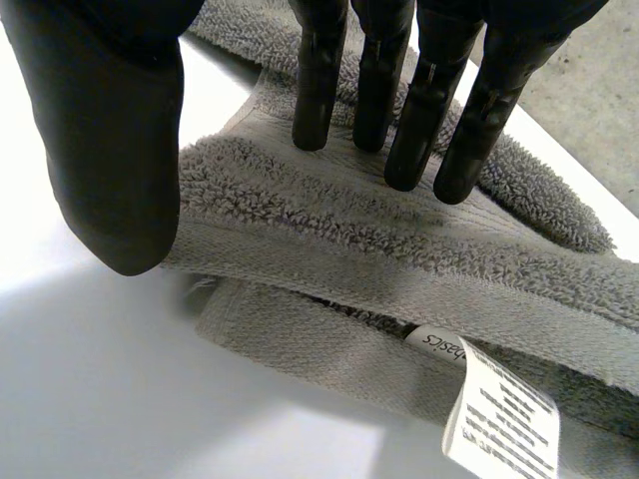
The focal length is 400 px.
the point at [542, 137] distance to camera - 0.54 meters
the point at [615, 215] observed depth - 0.49 meters
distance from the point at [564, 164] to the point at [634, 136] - 0.09 meters
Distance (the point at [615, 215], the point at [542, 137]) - 0.14 meters
